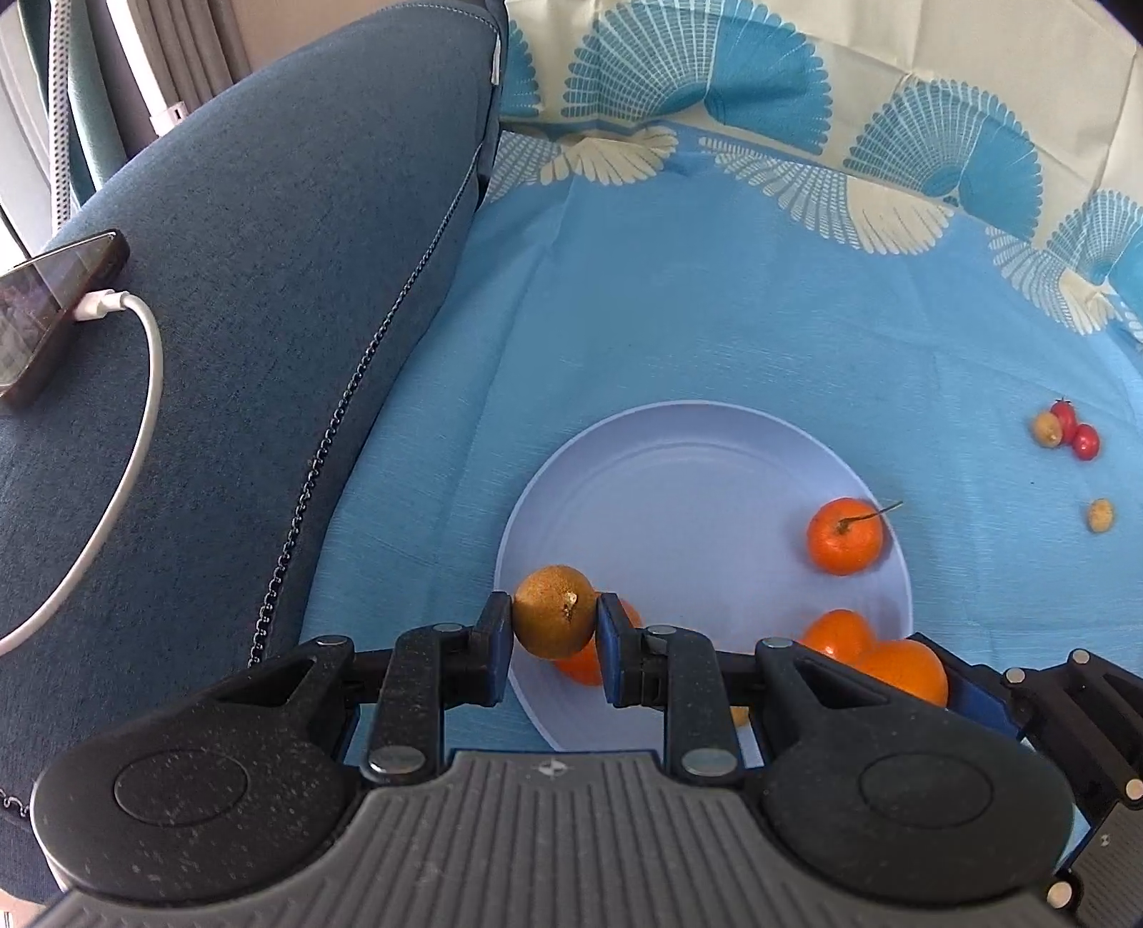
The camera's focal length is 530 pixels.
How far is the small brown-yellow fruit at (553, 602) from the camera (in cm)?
13.5
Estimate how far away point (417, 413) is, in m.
0.271
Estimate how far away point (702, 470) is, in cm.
26.4
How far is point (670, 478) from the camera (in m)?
0.262
